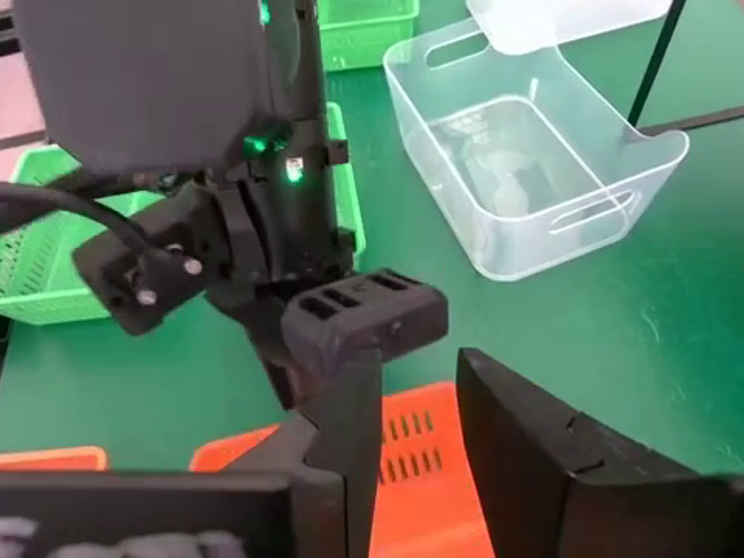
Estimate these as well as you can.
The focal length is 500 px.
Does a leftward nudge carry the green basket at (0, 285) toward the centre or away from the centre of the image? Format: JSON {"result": "away from the centre"}
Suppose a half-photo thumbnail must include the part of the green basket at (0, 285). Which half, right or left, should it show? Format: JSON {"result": "left"}
